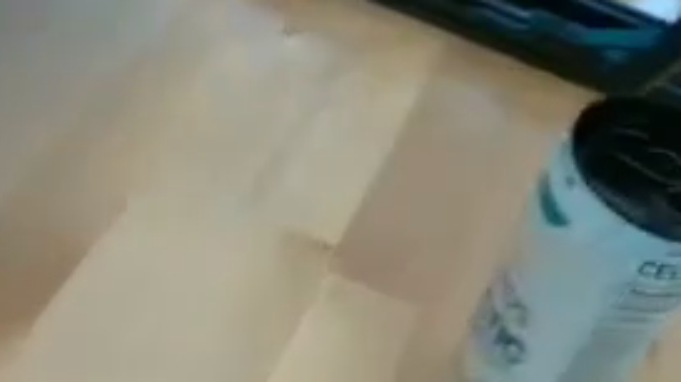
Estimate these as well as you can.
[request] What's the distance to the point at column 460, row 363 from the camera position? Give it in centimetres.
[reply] 29.7 centimetres or so.
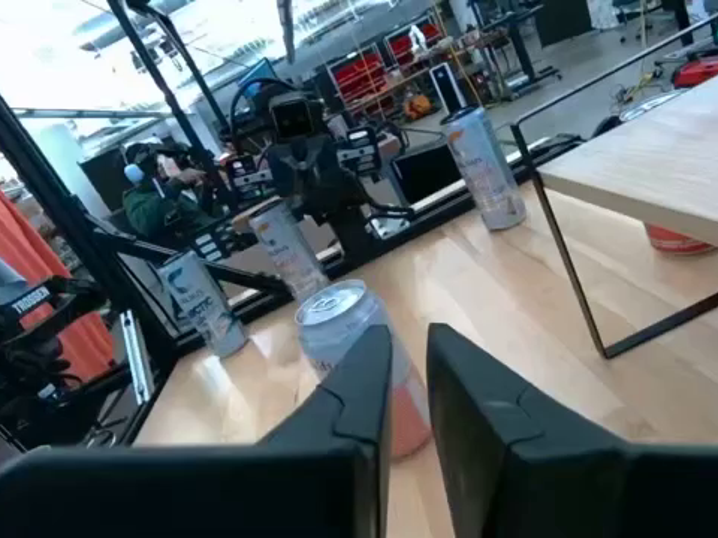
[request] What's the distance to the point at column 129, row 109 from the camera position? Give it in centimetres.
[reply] 398.1 centimetres or so.
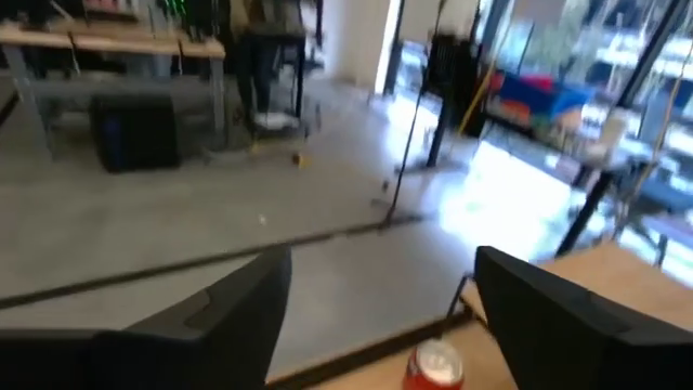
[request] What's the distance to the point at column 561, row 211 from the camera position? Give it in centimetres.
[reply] 296.2 centimetres or so.
